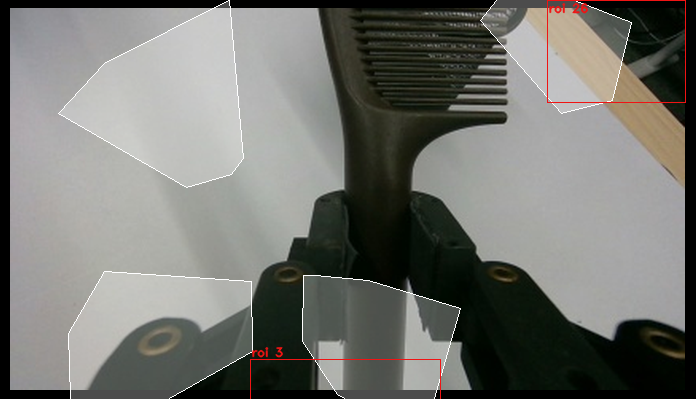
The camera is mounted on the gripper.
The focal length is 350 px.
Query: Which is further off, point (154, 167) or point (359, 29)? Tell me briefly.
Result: Point (154, 167) is farther.
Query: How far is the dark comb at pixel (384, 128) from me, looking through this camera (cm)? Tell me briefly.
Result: Roughly 7.5 centimeters from the viewpoint.
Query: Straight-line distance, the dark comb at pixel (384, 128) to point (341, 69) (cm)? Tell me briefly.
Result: Around 1.6 centimeters.
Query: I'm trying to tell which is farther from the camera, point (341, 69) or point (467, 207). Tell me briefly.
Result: point (467, 207)
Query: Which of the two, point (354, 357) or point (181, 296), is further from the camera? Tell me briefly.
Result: Point (181, 296).
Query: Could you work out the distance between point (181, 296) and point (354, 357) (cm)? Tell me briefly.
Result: Close to 14.3 centimeters.
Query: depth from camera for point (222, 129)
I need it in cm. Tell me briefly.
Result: The camera is 23.6 centimeters from point (222, 129).
